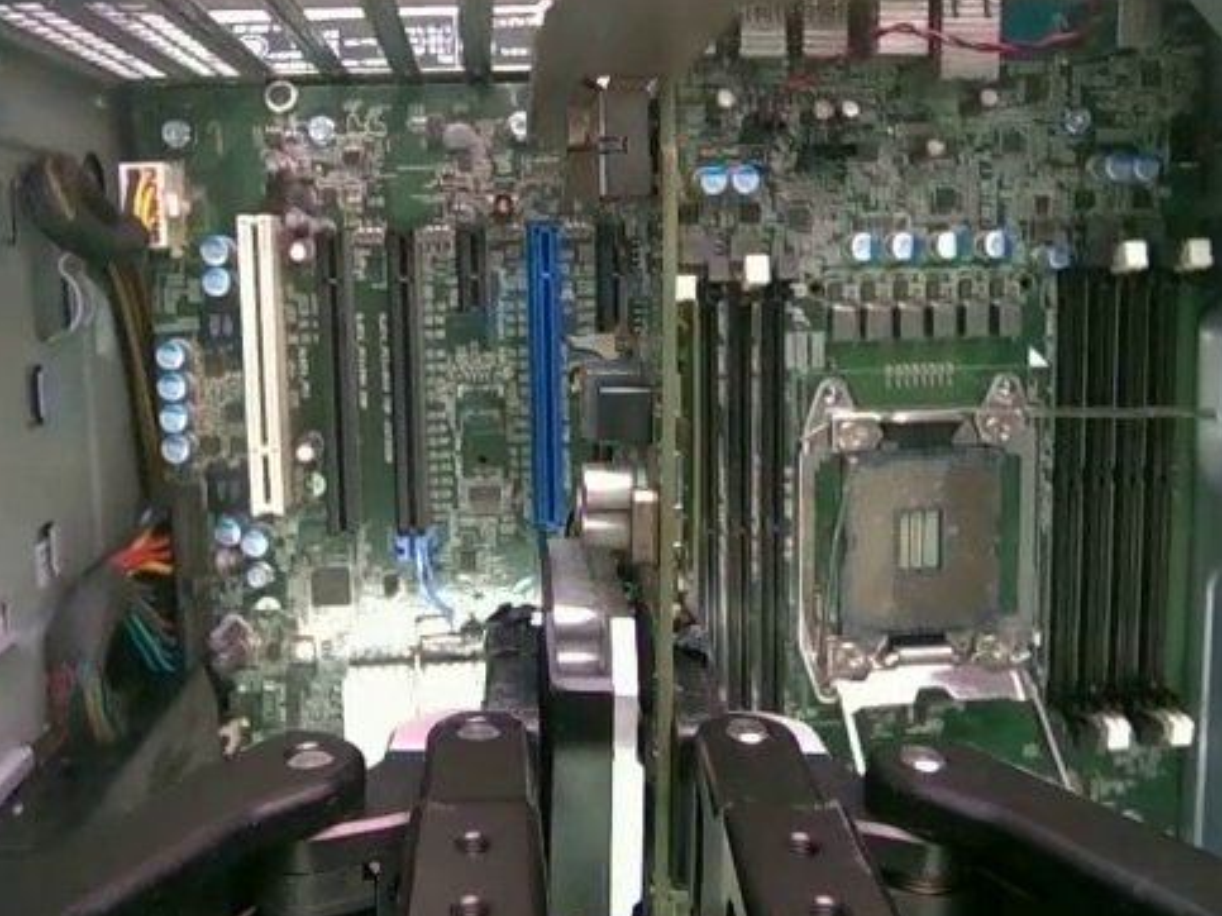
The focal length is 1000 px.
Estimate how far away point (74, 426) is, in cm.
25.4
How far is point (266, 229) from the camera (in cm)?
27.9
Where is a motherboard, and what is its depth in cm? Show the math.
Position in the image: (927, 312)
Opposite edges: (160, 420), (1182, 420)
Size in the image = 1182 - 160 = 1022 px
Real size ≈ 31.2 cm
Depth = focal length · real size / size in the image = 1000 · 31.2 / 1022 = 30.5 cm
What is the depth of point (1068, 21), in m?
0.295
